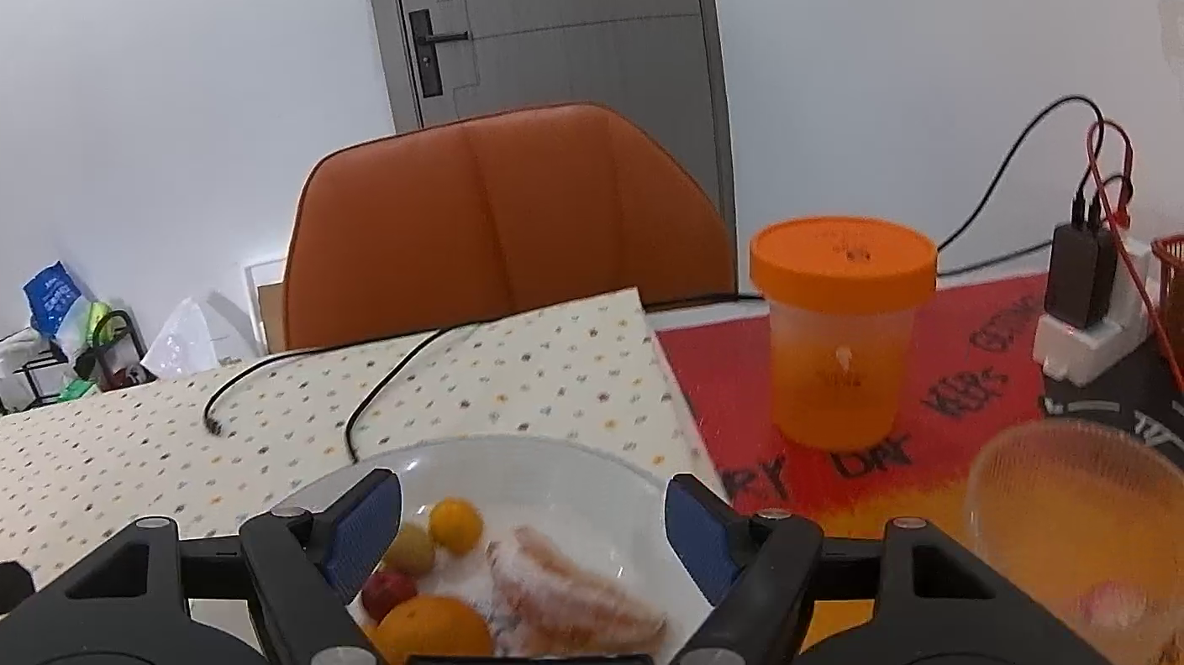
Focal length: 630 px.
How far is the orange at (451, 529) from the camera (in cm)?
28.4
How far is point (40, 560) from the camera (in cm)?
30.1
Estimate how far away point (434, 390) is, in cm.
43.9
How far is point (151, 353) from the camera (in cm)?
157.7
